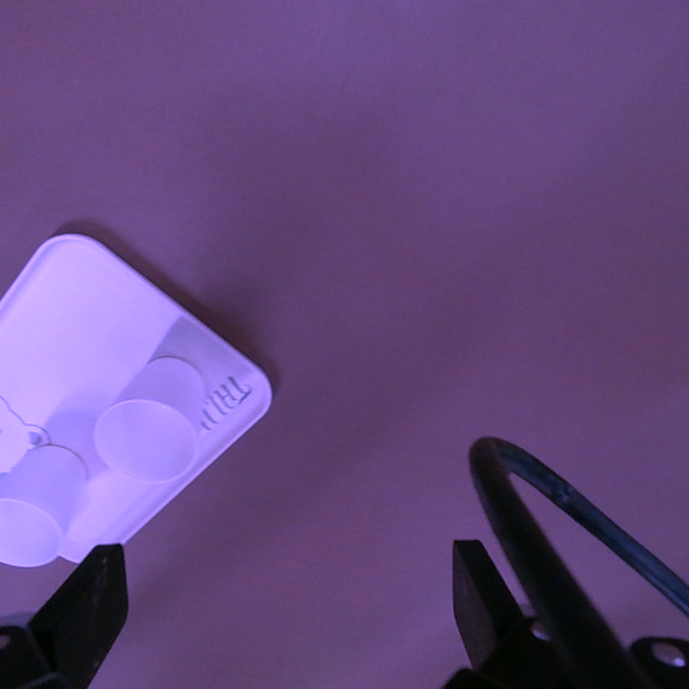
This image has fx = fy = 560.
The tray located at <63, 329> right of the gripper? No.
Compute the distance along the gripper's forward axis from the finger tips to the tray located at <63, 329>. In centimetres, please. 29.5
